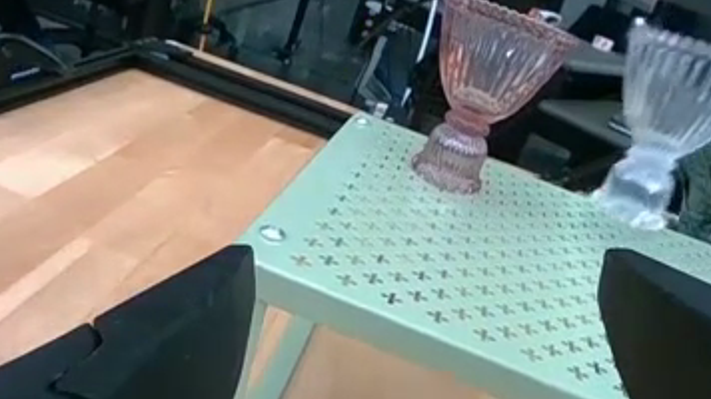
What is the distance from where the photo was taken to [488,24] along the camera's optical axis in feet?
0.952

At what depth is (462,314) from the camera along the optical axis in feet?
0.719

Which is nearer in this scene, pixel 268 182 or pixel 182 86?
pixel 268 182

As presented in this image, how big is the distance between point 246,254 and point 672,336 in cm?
6.3

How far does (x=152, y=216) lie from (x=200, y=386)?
416mm

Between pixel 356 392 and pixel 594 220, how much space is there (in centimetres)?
16.8

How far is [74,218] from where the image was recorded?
44.2 centimetres

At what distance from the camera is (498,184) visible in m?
0.362

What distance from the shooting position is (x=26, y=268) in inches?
15.01

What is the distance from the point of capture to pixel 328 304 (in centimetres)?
20.4

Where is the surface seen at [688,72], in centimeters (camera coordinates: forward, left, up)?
(29.0, -15.3, 5.8)

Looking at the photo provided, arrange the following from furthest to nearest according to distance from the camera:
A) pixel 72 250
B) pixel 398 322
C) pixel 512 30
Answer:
1. pixel 72 250
2. pixel 512 30
3. pixel 398 322

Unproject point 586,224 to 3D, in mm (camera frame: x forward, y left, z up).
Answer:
(351, -126, -13)

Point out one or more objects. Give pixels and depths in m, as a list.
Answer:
- pink stemmed holder [490, 78]: 0.296 m

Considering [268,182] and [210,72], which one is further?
[210,72]

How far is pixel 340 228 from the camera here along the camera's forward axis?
247 mm

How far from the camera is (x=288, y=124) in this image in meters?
0.765

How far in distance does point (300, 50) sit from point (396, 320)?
291.0 centimetres
